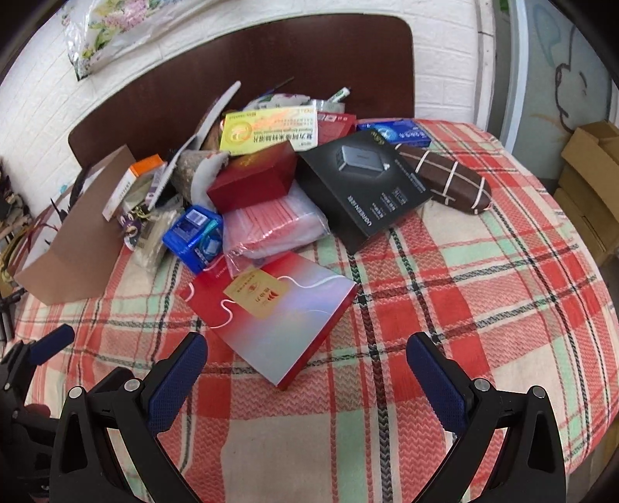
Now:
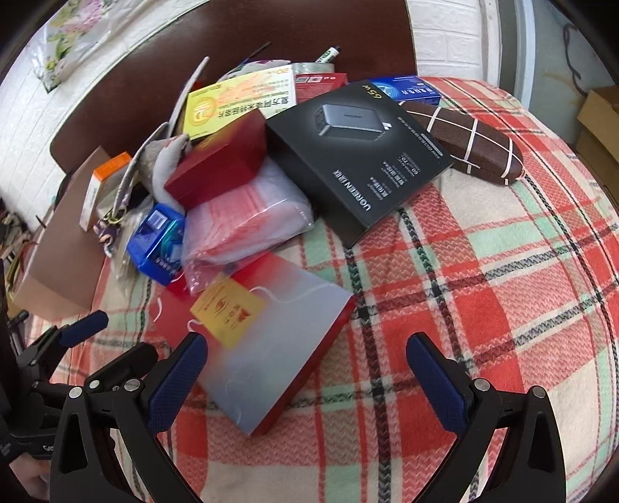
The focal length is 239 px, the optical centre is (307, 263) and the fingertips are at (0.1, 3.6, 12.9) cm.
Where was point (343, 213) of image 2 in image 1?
[351, 227]
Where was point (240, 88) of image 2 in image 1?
[272, 119]
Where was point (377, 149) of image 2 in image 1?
[377, 183]
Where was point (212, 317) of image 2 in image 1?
[244, 297]
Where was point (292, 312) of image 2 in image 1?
[311, 295]
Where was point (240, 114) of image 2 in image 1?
[273, 142]
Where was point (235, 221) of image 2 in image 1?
[272, 225]
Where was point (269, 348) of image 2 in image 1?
[294, 318]
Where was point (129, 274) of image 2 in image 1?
[155, 263]
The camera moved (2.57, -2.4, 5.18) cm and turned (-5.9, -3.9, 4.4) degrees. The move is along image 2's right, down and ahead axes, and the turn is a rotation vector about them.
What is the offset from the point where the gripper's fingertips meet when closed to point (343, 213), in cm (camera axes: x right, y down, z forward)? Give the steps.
In image 1: (351, 227)
Lens distortion: small
Corrected for the turn = (351, 227) rotated by (5.9, 3.9, -4.4) degrees = (365, 197)
Shift in x = 365 - 343 = 22 px
Pixels from centre = 365 - 307 = 58 px
Depth = (focal length * move right - pixels from centre * move ahead) / shift = (239 * 2.57 - 58 * 5.18) / 22 = (614.23 - 300.44) / 22 = 313.79 / 22 = 14.3 cm
Right of the camera = (x - centre x) * depth / focal length = (343 - 307) * 14.3 / 239 = 2.2 cm
Down from the camera = (y - centre y) * depth / focal length = (213 - 263) * 14.3 / 239 = -3.0 cm
From the fingertips = (right, down, depth) - fingertips = (2.2, -3.0, 14.3) - (0.1, 3.6, 12.9) = (2.1, -6.6, 1.4) cm
Between the fingers? no
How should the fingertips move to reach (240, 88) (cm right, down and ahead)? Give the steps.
In image 1: (272, 119)
Lens distortion: too large to triangulate
Depth ≈ 17.8 cm
Right of the camera ≈ -6.6 cm
Down from the camera ≈ -17.0 cm
From the fingertips = (right, down, depth) - fingertips = (-6.6, -17.0, 17.8) - (0.1, 3.6, 12.9) = (-6.7, -20.6, 4.9) cm
Between the fingers? no
